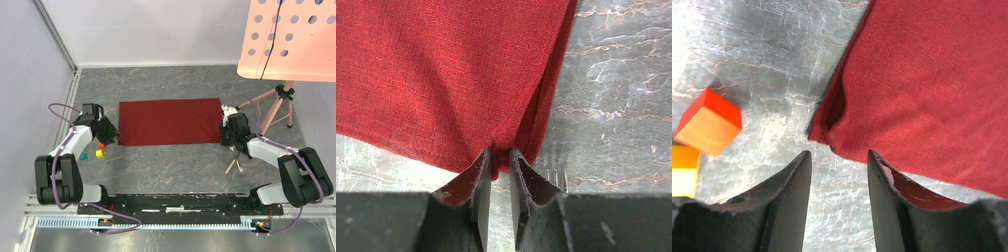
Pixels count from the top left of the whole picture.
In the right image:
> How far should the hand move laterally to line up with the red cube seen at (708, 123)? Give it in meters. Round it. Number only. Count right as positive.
-0.07
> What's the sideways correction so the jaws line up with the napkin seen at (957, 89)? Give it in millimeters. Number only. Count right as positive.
114
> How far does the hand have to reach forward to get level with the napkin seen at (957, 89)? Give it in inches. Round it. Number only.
3
